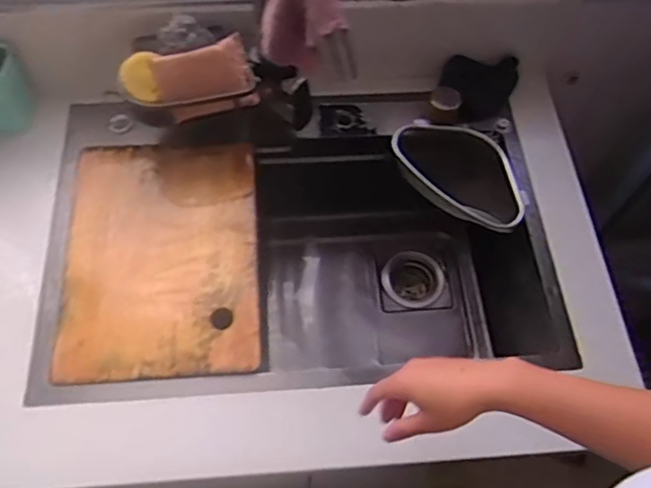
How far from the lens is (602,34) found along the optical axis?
3.041 feet

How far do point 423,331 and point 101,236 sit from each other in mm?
524

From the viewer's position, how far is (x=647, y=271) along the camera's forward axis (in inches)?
50.72

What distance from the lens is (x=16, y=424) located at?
0.693 meters

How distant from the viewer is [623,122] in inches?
43.34

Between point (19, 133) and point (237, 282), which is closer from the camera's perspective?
point (237, 282)

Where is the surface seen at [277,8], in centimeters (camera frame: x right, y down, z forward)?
(-4.9, -24.4, 63.0)

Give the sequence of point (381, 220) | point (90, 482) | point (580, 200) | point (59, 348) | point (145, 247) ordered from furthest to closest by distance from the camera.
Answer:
1. point (381, 220)
2. point (580, 200)
3. point (145, 247)
4. point (59, 348)
5. point (90, 482)

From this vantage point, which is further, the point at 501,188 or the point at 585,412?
the point at 501,188

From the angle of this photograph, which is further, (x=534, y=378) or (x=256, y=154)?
(x=256, y=154)

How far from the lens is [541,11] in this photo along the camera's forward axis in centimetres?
87.3

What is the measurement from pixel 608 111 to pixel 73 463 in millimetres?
1006

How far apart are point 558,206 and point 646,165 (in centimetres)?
26.5

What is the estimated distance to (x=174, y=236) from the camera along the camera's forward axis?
818mm

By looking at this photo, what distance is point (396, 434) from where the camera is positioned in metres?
0.592

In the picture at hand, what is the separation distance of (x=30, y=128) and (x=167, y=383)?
453mm

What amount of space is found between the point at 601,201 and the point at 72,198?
1015mm

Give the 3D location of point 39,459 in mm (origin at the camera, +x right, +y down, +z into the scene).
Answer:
(-317, 239, 674)

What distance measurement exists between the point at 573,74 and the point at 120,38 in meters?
0.720

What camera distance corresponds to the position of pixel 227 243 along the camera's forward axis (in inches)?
31.97

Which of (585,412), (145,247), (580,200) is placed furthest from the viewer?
(580,200)

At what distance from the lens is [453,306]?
3.367 feet

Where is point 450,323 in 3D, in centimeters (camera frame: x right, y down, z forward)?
(20.8, 13.3, 101.5)
